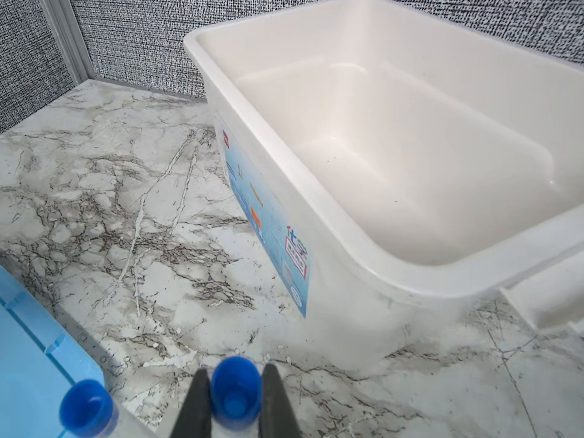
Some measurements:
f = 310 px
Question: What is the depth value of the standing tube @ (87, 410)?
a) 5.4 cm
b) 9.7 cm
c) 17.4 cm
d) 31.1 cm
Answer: b

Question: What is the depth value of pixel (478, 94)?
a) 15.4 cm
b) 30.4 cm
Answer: b

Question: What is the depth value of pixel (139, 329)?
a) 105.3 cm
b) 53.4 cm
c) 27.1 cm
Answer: c

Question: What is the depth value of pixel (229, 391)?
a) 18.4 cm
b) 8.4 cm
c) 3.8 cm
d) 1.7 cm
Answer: b

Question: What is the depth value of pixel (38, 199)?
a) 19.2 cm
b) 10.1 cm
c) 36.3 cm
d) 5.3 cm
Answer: c

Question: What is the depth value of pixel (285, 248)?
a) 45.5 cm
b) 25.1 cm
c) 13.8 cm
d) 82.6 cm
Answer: b

